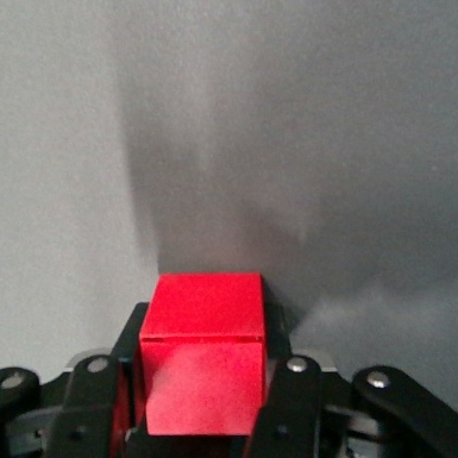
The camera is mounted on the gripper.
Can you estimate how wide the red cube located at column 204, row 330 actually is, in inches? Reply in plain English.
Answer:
Roughly 1.3 inches.
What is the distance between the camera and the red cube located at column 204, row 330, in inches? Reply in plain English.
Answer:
The camera is 5.0 inches from the red cube located at column 204, row 330.
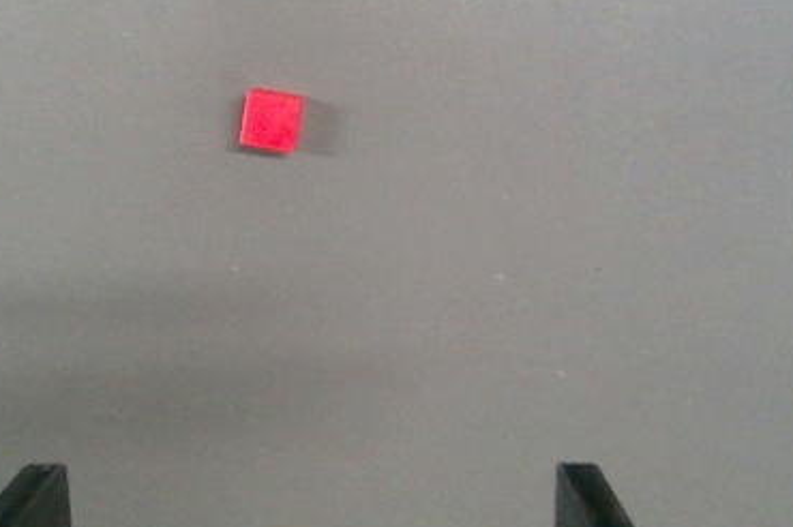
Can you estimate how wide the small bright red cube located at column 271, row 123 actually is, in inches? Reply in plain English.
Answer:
Roughly 1.5 inches.
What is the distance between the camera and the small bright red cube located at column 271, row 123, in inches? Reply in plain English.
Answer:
The camera is 22.3 inches from the small bright red cube located at column 271, row 123.
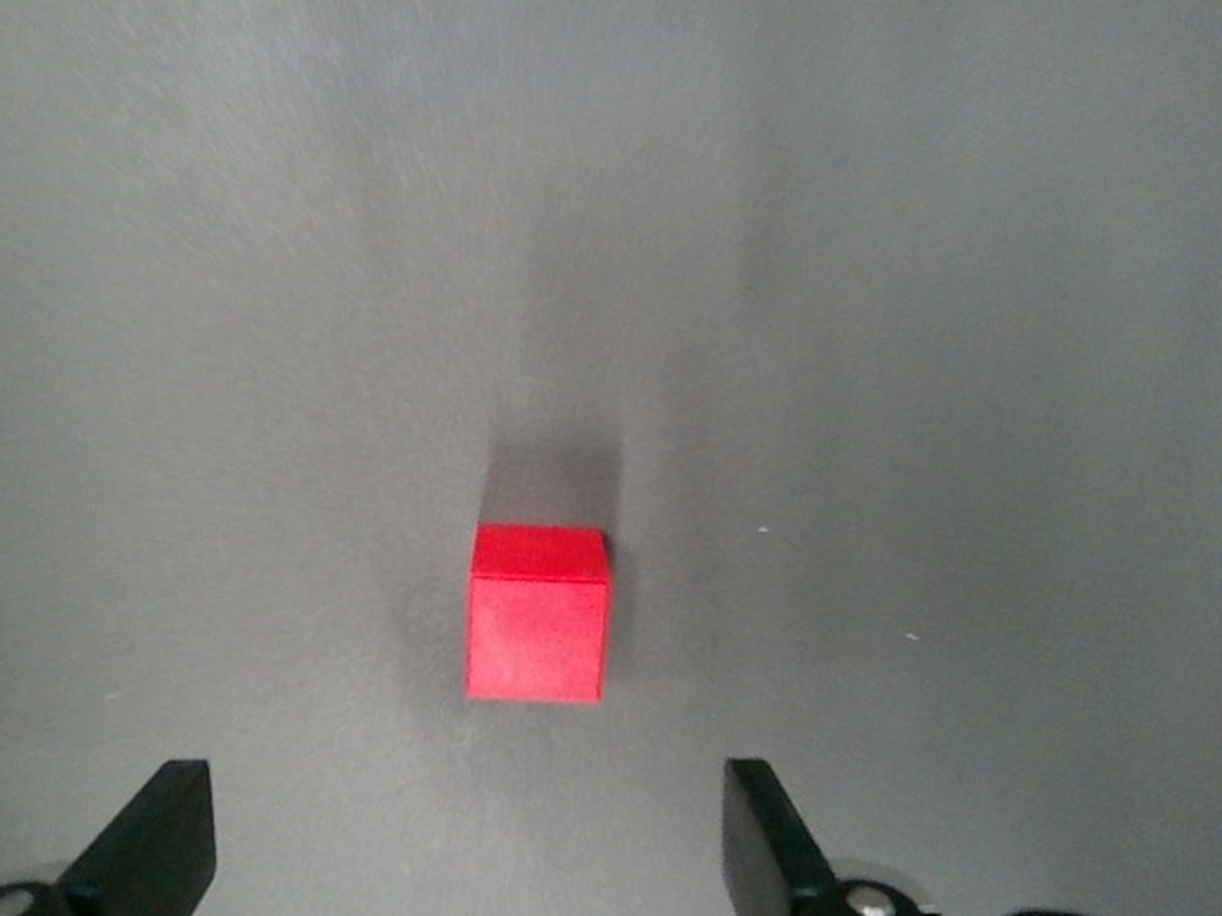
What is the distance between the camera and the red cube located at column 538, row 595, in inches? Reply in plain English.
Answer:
The camera is 8.5 inches from the red cube located at column 538, row 595.
